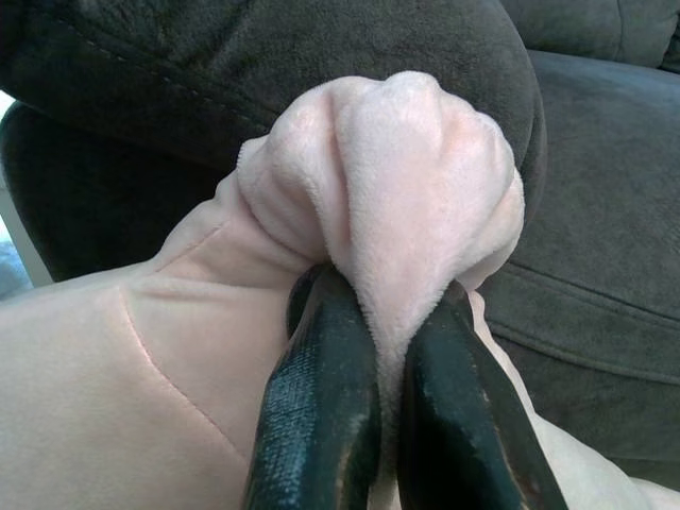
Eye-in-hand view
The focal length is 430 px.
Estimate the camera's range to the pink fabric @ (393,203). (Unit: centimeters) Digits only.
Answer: 7.0
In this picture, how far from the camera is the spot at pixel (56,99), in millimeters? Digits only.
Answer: 144
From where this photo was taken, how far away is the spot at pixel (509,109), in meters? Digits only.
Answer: 0.157
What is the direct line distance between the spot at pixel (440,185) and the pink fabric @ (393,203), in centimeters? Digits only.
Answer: 1.0
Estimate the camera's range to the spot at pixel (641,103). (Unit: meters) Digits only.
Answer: 0.375
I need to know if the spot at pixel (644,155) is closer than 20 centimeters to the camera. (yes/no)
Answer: no
